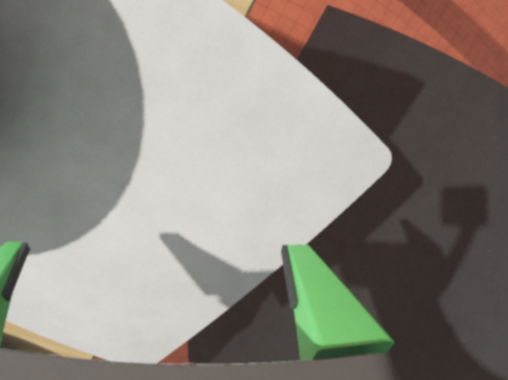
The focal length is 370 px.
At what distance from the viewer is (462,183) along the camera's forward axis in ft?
1.31

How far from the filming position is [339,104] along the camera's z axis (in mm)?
176

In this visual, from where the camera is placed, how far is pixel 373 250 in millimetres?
504

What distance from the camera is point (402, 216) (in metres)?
0.47

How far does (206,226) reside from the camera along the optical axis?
0.21 meters

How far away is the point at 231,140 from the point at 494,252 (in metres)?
0.32

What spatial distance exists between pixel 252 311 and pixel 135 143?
649mm

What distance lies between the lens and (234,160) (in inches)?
7.26

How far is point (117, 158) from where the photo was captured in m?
0.17

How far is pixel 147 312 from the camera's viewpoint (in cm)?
24.4

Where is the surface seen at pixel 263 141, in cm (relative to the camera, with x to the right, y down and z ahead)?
(0.5, -2.4, 18.1)

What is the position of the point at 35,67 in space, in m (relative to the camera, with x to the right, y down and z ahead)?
(-0.096, -0.056, 0.137)

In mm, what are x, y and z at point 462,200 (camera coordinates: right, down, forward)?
(250, 11, 392)

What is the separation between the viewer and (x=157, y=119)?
0.16 meters

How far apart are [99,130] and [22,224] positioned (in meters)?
0.08
